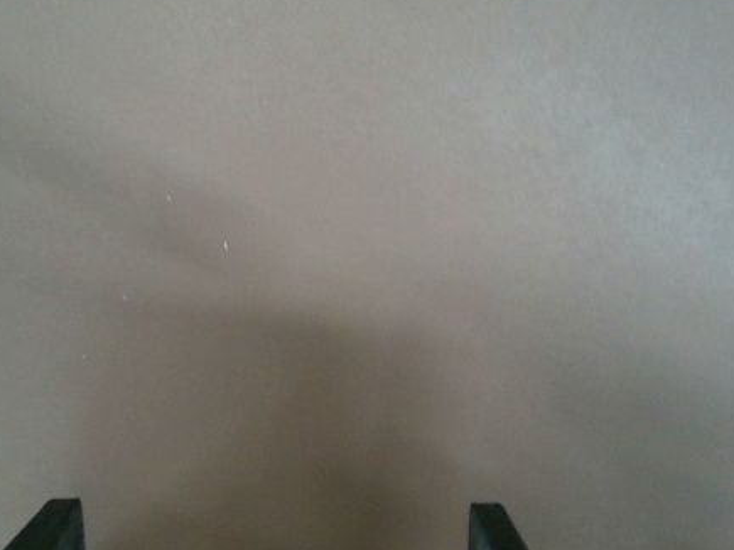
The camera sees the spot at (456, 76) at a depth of 12.1 inches.
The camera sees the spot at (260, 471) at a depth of 14.4 inches.
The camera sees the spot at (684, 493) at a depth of 15.5 inches.
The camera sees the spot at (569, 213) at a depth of 13.1 inches.
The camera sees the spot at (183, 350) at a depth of 13.3 inches.
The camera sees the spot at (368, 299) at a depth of 13.3 inches.
